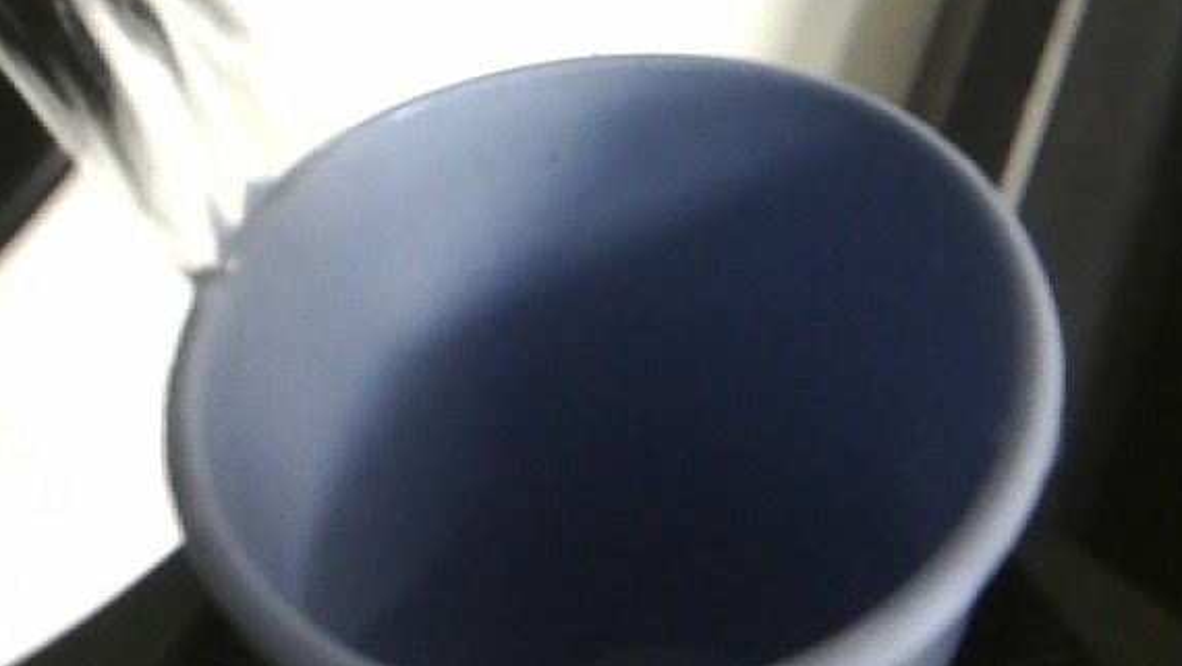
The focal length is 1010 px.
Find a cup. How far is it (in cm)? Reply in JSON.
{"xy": [616, 401], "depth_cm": 13.8}
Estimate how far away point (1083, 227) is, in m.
0.328
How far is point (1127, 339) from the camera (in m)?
0.336
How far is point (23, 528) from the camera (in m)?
0.328
